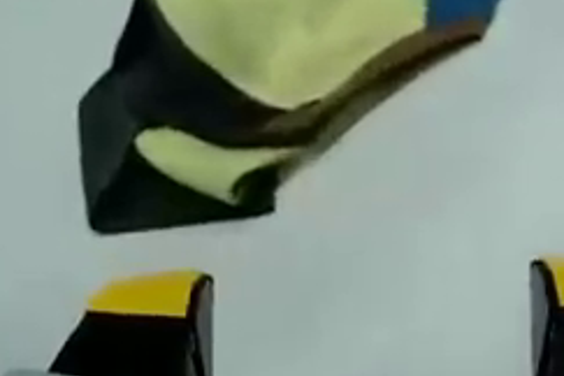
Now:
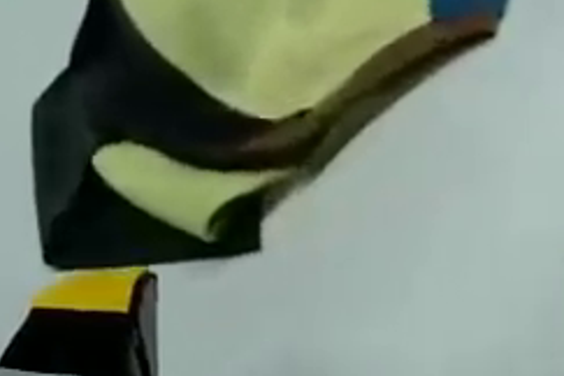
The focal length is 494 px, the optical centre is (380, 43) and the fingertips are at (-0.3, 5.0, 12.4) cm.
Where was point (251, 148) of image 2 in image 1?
[268, 130]
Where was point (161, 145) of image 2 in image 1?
[193, 129]
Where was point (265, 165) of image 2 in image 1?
[280, 144]
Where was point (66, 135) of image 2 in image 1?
[110, 124]
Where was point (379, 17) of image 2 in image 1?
[381, 23]
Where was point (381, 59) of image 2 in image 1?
[382, 58]
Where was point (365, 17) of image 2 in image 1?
[369, 24]
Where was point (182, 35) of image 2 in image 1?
[212, 39]
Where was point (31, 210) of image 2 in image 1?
[78, 188]
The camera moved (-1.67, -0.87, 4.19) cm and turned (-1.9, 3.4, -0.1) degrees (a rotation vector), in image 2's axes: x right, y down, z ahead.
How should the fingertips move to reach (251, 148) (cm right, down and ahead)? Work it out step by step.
Same point in image 1: (268, 130)
Lens distortion: small
With the camera's turn undone = (268, 130) rotated by (1.9, -3.4, 0.1) degrees = (237, 114)
Parallax in y = 114 - 148 = -34 px
Pixels from centre = 114 - 43 = 71 px
Depth = (focal length × move down - pixels from centre × move ahead) / parallax = (494 × (-0.87) - 71 × 4.19) / (-34) = (-429.78 - 297.49) / (-34) = -727.27 / (-34) = 21.4 cm
Right of the camera ≈ -5.8 cm
Down from the camera ≈ 4.8 cm
From the fingertips = (right, down, depth) - fingertips = (-5.8, 4.8, 21.4) - (-0.3, 5.0, 12.4) = (-5.5, -0.2, 9.0) cm
Between the fingers? no
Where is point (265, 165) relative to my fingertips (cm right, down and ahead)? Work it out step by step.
Same point in image 1: (280, 144)
Lens distortion: small
With the camera's turn undone = (280, 144) rotated by (1.9, -3.4, 0.1) degrees = (250, 128)
Parallax in y = 128 - 165 = -37 px
Pixels from centre = 128 - 43 = 85 px
Depth = (focal length × move down - pixels from centre × move ahead) / parallax = (494 × (-0.87) - 85 × 4.19) / (-37) = (-429.78 - 356.15) / (-37) = -785.93 / (-37) = 21.2 cm
Right of the camera ≈ -5.2 cm
Down from the camera ≈ 5.5 cm
From the fingertips = (right, down, depth) - fingertips = (-5.2, 5.5, 21.2) - (-0.3, 5.0, 12.4) = (-4.9, 0.5, 8.8) cm
Between the fingers? no
